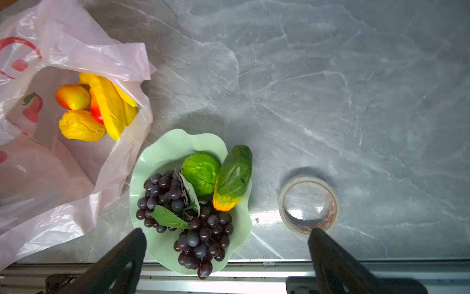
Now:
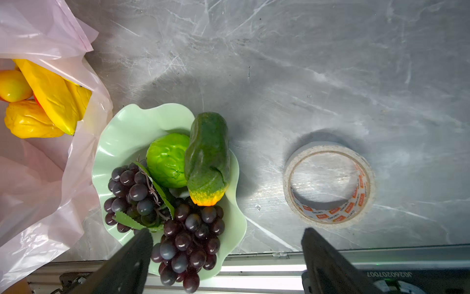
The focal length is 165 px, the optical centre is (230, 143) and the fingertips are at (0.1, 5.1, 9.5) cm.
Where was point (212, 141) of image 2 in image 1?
[245, 163]
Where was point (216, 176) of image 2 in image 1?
[242, 185]
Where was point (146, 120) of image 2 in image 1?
[186, 141]
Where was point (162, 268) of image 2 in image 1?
[183, 256]
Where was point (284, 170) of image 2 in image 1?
[280, 192]
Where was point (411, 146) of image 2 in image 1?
[363, 185]
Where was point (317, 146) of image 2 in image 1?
[304, 177]
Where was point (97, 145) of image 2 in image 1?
[138, 153]
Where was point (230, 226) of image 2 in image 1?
[238, 230]
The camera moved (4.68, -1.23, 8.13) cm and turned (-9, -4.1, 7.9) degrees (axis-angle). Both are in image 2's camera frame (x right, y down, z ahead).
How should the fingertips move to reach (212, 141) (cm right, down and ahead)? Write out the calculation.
Match in image 1: (245, 163)
Lens distortion: small
Corrected for the turn = (245, 163) rotated by (9, 4.1, -7.9) degrees = (258, 134)
Shift in x = 258 - 212 = 46 px
Pixels from centre = 258 - 230 = 28 px
Depth = (focal length · move right - pixels from centre · move ahead) / shift = (165 · 4.68 - 28 · 8.13) / 46 = (772.2 - 227.64) / 46 = 544.56 / 46 = 11.8 cm
Right of the camera = (x - centre x) · depth / focal length = (212 - 230) · 11.8 / 165 = -1.3 cm
Down from the camera = (y - centre y) · depth / focal length = (141 - 143) · 11.8 / 165 = -0.1 cm
From the fingertips = (right, down, depth) - fingertips = (-1.3, -0.1, 11.8) - (0.1, 5.1, 9.5) = (-1.4, -5.2, 2.3) cm
Would the fingertips close on that exact spot? no
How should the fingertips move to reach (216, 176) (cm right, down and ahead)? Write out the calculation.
Match in image 1: (242, 185)
Lens distortion: small
Corrected for the turn = (242, 185) rotated by (9, 4.1, -7.9) degrees = (257, 156)
Shift in x = 257 - 216 = 41 px
Pixels from centre = 257 - 230 = 27 px
Depth = (focal length · move right - pixels from centre · move ahead) / shift = (165 · 4.68 - 27 · 8.13) / 41 = (772.2 - 219.51) / 41 = 552.69 / 41 = 13.5 cm
Right of the camera ≈ -1.2 cm
Down from the camera ≈ 2.4 cm
From the fingertips = (right, down, depth) - fingertips = (-1.2, 2.4, 13.5) - (0.1, 5.1, 9.5) = (-1.3, -2.7, 4.0) cm
Would the fingertips close on that exact spot? no
